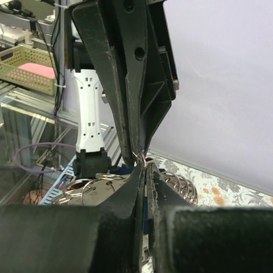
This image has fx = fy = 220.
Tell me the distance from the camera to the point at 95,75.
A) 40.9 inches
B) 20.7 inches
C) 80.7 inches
B
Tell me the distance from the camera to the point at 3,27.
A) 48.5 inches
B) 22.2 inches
A
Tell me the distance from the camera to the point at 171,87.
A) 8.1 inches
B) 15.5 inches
A
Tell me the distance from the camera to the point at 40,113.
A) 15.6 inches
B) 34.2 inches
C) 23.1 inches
B
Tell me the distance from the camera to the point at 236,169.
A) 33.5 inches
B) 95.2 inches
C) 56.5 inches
A
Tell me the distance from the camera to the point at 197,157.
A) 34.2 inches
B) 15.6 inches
A
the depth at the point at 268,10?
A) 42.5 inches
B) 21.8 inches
B
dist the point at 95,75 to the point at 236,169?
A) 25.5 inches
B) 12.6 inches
A
